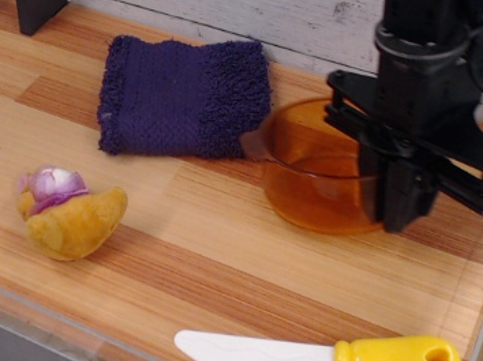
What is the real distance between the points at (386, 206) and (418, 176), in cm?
5.0
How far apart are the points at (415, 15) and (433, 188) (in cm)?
9.4
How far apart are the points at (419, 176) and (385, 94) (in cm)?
4.2
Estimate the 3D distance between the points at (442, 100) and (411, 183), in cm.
4.2
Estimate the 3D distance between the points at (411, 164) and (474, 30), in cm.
6.6
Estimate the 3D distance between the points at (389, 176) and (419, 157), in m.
0.033
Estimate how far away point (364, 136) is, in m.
0.407
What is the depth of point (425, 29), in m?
0.348
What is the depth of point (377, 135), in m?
0.405
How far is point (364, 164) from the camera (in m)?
0.414
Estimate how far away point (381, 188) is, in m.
0.422
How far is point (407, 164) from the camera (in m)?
0.390
